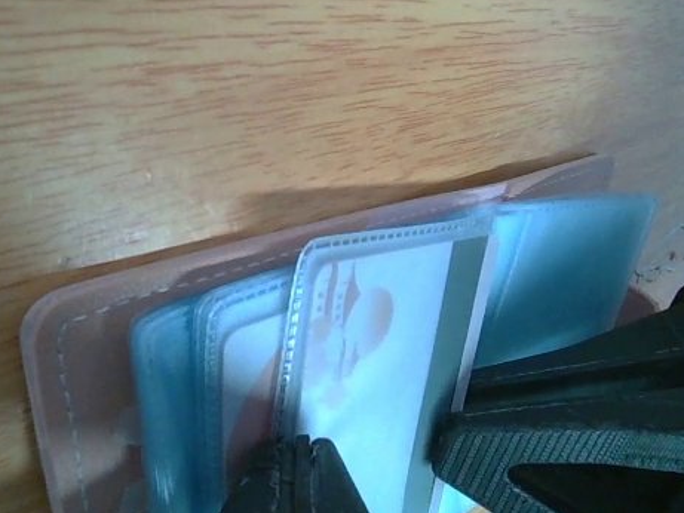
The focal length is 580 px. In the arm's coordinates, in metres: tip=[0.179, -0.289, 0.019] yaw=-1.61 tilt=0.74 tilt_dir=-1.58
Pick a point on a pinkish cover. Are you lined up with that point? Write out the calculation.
Pinkish cover: pixel (76, 328)
Going straight down, the gripper lands at: (288, 466)
Gap right in the image ~ -0.027 m
Gap up in the image ~ 0.032 m
Image right, in the arm's axes = (cos(yaw), sin(yaw)) = (cos(-1.61), sin(-1.61)) = (-0.039, -0.999)
Image up, in the arm's axes = (-sin(yaw), cos(yaw)) = (0.999, -0.039)
Move = gap right * image right + gap up * image up = -0.027 * (-0.039, -0.999) + 0.032 * (0.999, -0.039) = (0.033, 0.026) m
New position = tip + move = (0.179, -0.289) + (0.033, 0.026) = (0.212, -0.263) m
Length of the move = sqrt(0.033**2 + 0.026**2) = 0.042 m
Lined up (within 0.02 m)? 0.042 >= 0.02, so no
